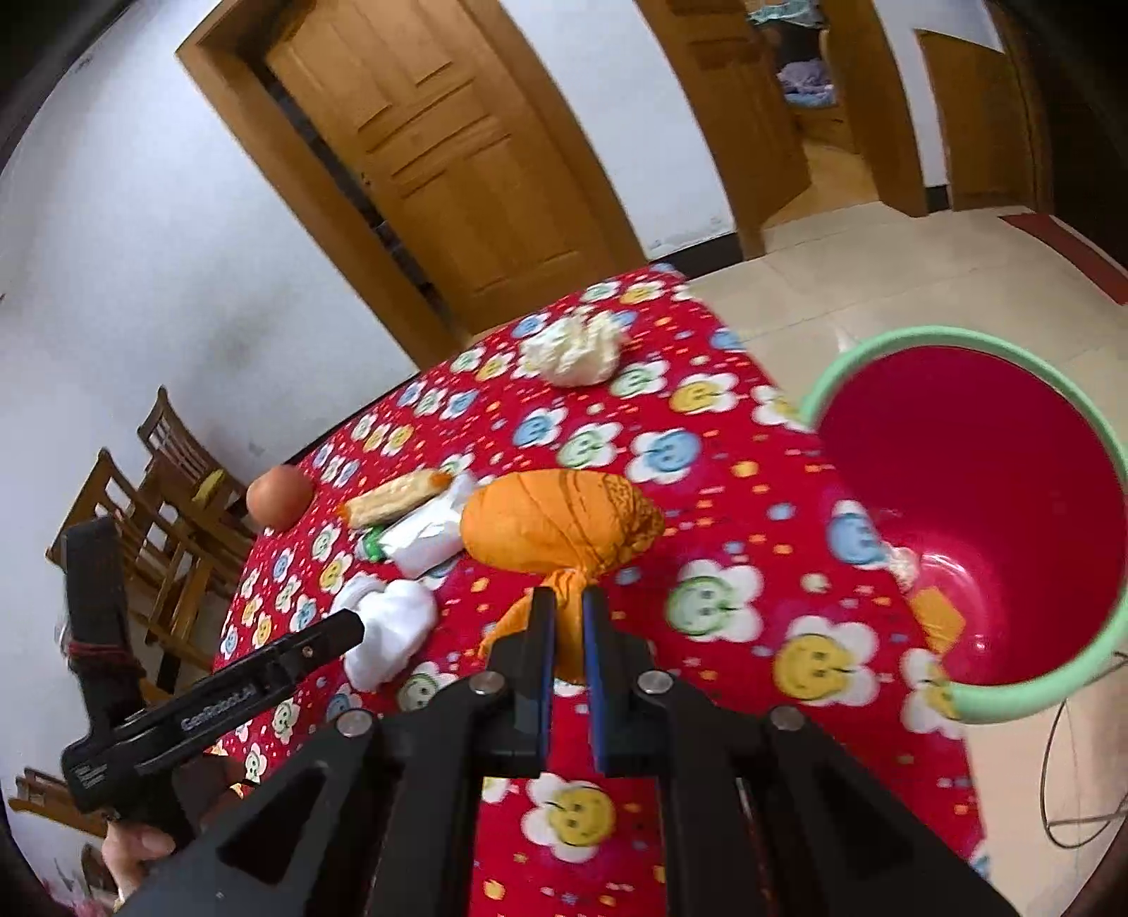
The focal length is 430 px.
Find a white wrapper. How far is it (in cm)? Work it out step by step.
Location: (424, 536)
Edge pixels: (422, 505), (458, 552)
Apparent span = √((458 − 422)² + (552 − 505)²) = 59 px
Real span ≈ 3.3 cm
Distance = focal length × real span / apparent span = 430 × 3.3 / 59 = 24.1 cm
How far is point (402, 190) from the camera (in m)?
1.358
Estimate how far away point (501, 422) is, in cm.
31.3
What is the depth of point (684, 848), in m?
0.039
